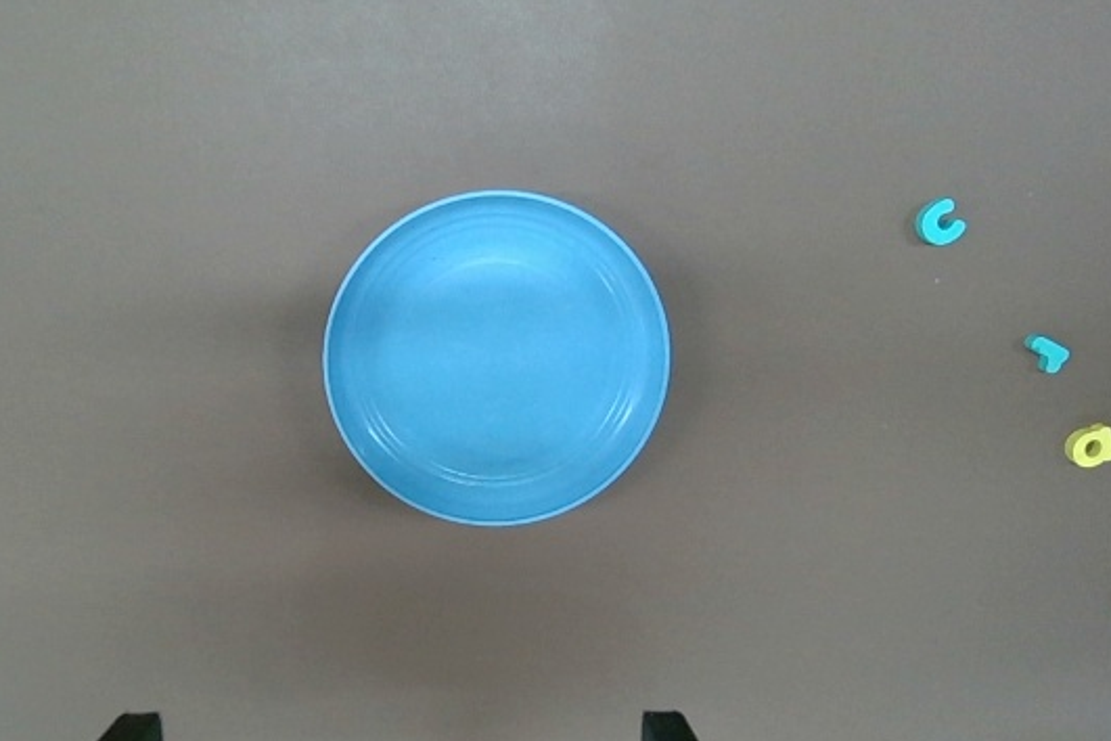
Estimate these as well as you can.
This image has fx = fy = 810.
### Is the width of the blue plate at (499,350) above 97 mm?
Yes

